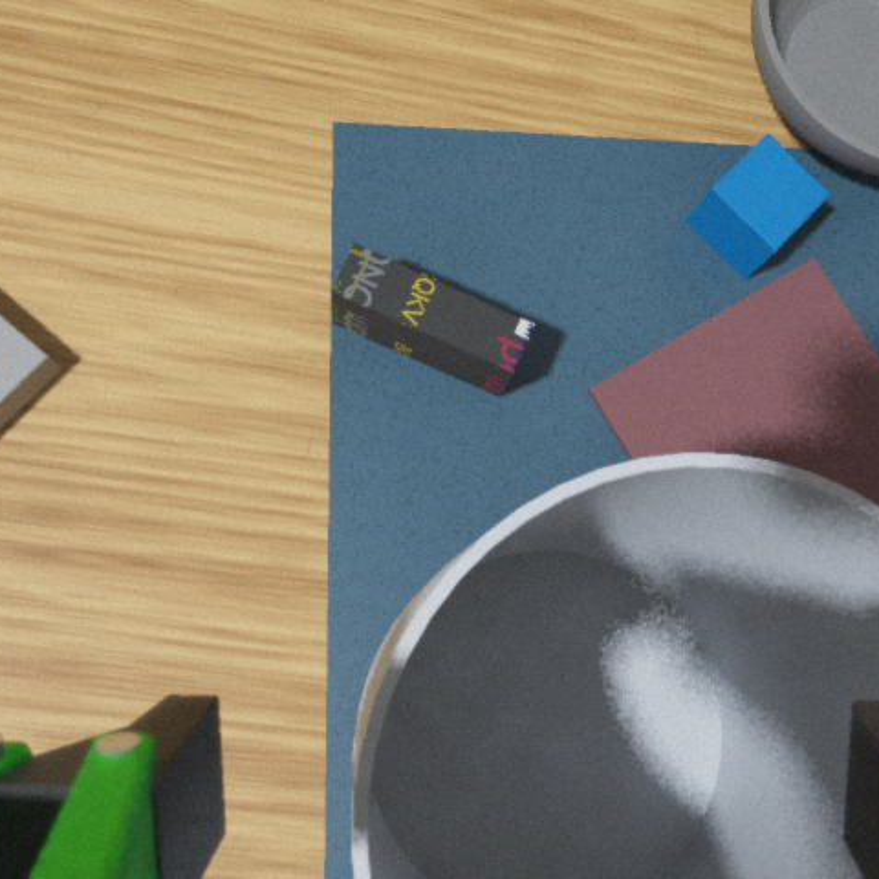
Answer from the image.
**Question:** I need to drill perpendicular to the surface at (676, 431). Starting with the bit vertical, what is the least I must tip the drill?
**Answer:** 0 deg

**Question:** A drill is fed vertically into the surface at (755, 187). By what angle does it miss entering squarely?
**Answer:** 0 deg

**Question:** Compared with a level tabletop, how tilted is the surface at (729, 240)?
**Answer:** 90 deg

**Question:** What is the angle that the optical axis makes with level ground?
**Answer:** 78 deg

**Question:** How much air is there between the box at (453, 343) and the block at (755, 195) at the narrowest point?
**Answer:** 3.0 inches

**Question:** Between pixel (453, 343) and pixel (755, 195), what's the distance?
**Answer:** 4.4 inches

